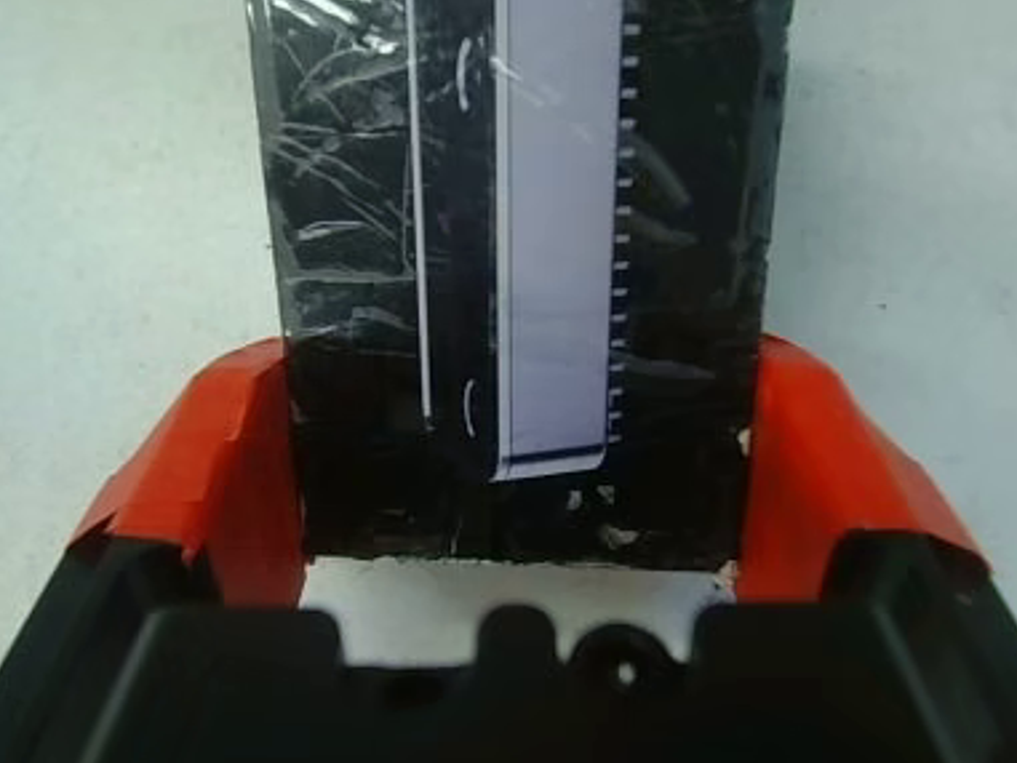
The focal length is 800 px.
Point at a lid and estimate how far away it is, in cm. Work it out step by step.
Position in the image: (511, 132)
Edges: (265, 165), (772, 165)
Apparent span = 772 - 265 = 507 px
Actual span ≈ 6.3 cm
Distance from the camera = focal length · actual span / apparent span = 800 · 6.3 / 507 = 9.9 cm
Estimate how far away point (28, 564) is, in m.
0.152
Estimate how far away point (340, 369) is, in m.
0.108
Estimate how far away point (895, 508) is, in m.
0.085
